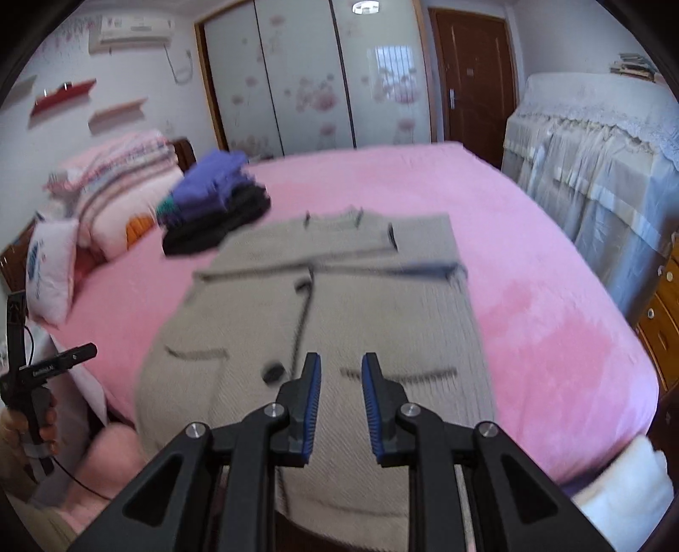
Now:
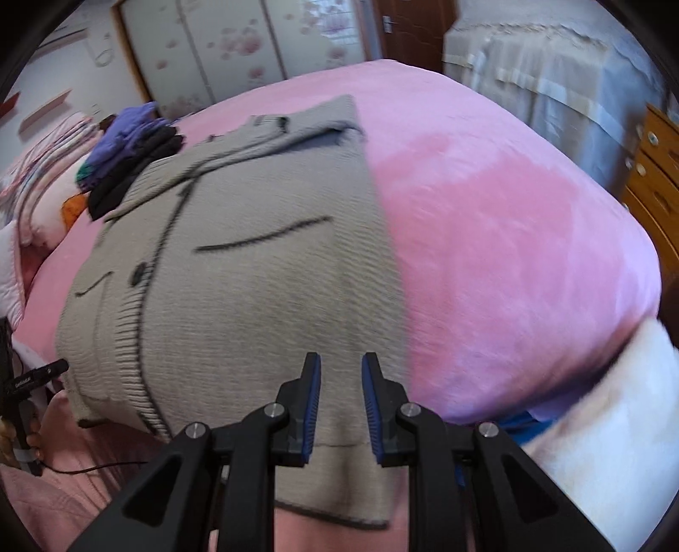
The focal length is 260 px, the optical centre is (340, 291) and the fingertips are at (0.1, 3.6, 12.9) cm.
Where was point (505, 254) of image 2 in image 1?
[555, 406]
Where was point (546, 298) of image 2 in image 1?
[573, 431]
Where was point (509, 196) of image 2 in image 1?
[566, 357]
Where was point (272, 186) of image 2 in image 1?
[401, 321]
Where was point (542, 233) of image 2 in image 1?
[580, 389]
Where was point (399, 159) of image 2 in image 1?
[497, 312]
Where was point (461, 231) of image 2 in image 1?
[533, 389]
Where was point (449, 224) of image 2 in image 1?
[527, 383]
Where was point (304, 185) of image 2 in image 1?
[429, 328]
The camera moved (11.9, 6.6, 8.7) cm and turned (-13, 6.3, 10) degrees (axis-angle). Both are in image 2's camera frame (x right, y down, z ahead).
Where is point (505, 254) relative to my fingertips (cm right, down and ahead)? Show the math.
Match in image 1: (555, 406)
Lens distortion: too large to triangulate
Depth ~ 16.4 cm
Right of the camera ~ 12.2 cm
Down from the camera ~ -2.7 cm
Offset = (right, down, depth) - fingertips = (12.2, -2.7, 16.4) - (0.1, 3.6, 12.9) = (12.1, -6.3, 3.5) cm
Would closing now pinch that exact spot? no
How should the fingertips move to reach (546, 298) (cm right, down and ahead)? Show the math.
Match in image 1: (573, 431)
Lens distortion: too large to triangulate
Depth ~ 14.0 cm
Right of the camera ~ 14.4 cm
Down from the camera ~ 0.5 cm
Offset = (right, down, depth) - fingertips = (14.4, 0.5, 14.0) - (0.1, 3.6, 12.9) = (14.3, -3.1, 1.1) cm
Would closing now pinch that exact spot? no
